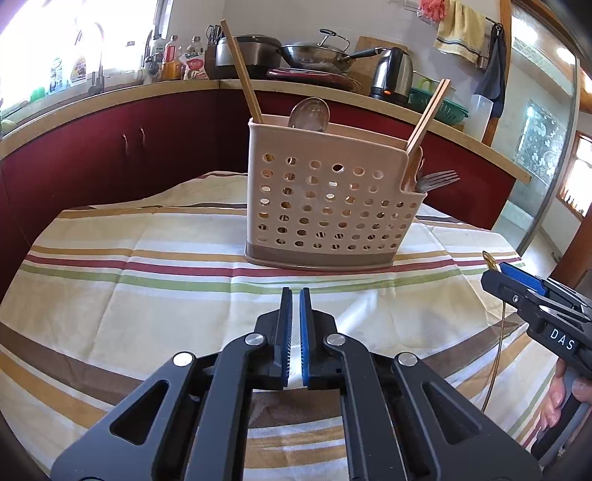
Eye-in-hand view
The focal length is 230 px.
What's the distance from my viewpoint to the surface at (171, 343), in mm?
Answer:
156 millimeters
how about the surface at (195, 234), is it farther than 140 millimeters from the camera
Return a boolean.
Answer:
true
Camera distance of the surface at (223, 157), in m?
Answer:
0.868 meters
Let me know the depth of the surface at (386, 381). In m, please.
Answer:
0.062 meters
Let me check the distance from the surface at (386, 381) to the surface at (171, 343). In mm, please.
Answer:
169 millimeters
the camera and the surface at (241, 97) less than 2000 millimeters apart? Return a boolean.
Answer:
true
